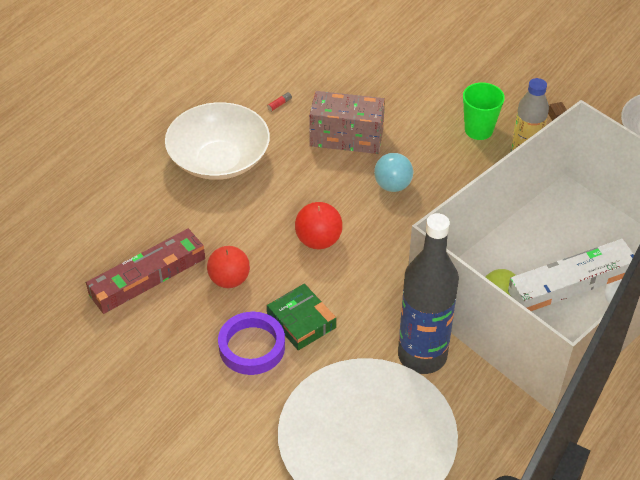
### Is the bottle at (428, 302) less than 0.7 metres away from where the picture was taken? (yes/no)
no

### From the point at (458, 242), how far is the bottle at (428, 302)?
around 0.27 metres

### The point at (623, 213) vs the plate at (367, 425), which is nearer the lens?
the plate at (367, 425)

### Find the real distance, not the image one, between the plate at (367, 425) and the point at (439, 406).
around 0.11 metres

